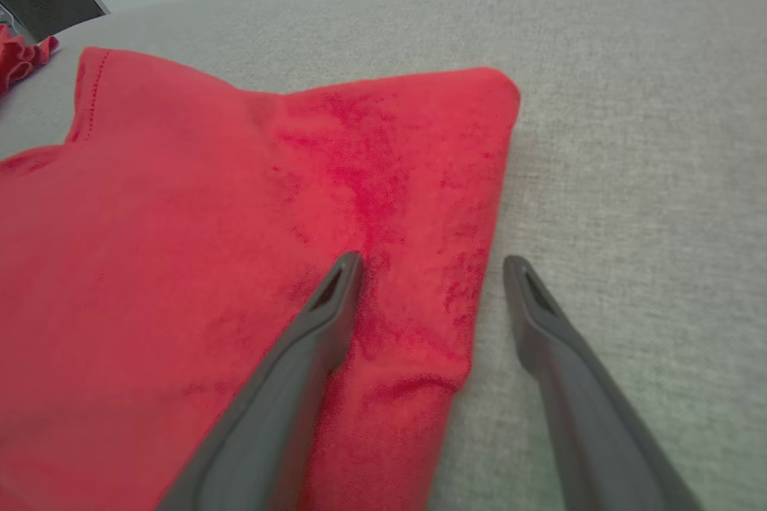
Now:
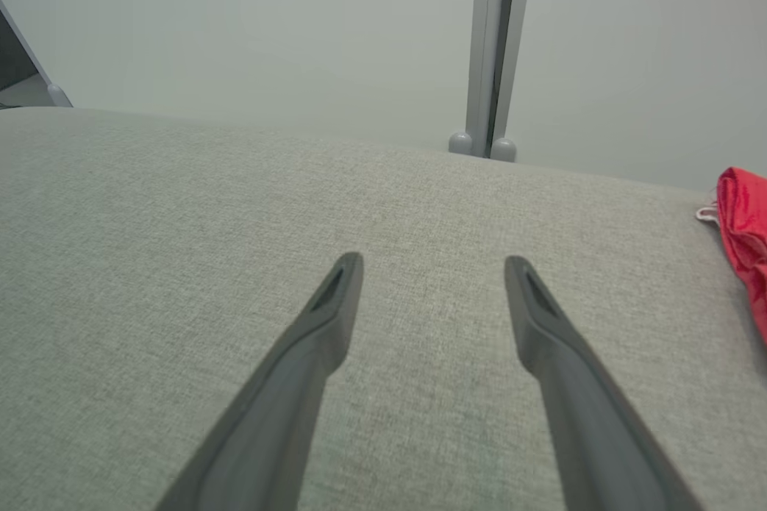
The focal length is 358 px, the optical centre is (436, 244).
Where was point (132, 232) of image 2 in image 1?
[255, 52]
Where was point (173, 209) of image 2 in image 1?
[285, 32]
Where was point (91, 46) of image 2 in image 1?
out of view
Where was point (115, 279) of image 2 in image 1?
[256, 81]
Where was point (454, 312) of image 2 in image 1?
[605, 53]
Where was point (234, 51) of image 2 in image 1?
out of view
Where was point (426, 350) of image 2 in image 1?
[585, 81]
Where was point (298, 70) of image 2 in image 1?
out of view
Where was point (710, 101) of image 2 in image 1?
out of view
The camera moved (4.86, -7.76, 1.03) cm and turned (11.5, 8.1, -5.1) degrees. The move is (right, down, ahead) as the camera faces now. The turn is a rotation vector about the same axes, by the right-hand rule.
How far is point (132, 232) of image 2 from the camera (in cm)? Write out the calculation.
Same point in image 1: (255, 52)
Lens distortion: small
Without the rotation = (255, 52) rotated by (-11.5, -8.1, 5.1) degrees = (221, 109)
Disparity in y = 109 − 232 = -123 px
Pixels from centre = 109 − 244 = -135 px
Depth = (focal length × move down − pixels from centre × move ahead) ÷ disparity = (358 × (-7.76) − (-135) × 1.03) ÷ (-123) = (-2778.08 − (-139.05)) ÷ (-123) = -2639.03 ÷ (-123) = 21.5 cm
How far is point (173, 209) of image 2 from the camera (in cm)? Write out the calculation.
Same point in image 1: (285, 32)
Lens distortion: small
Without the rotation = (285, 32) rotated by (-11.5, -8.1, 5.1) degrees = (256, 96)
Disparity in y = 96 − 209 = -113 px
Pixels from centre = 96 − 244 = -148 px
Depth = (focal length × move down − pixels from centre × move ahead) ÷ disparity = (358 × (-7.76) − (-148) × 1.03) ÷ (-113) = (-2778.08 − (-152.44)) ÷ (-113) = -2625.64 ÷ (-113) = 23.2 cm
